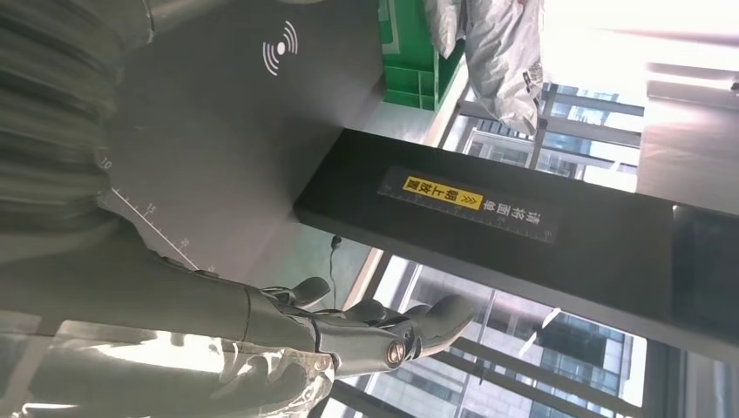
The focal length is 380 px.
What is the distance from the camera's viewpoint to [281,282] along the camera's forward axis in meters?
0.465

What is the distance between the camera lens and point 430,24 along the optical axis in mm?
500
